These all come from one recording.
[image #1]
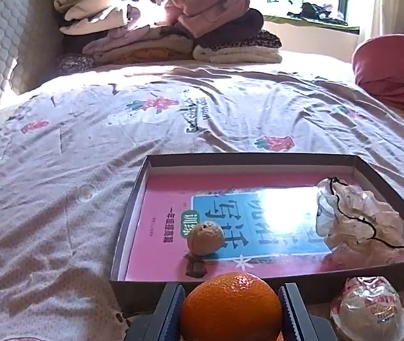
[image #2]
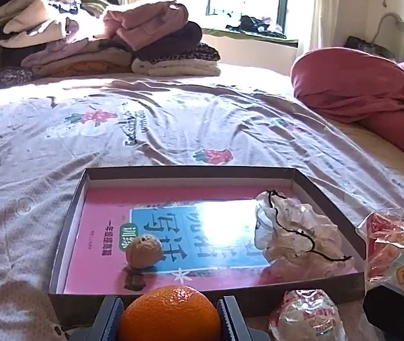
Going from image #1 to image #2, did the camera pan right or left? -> right
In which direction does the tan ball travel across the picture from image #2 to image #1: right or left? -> right
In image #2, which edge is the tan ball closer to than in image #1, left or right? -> left
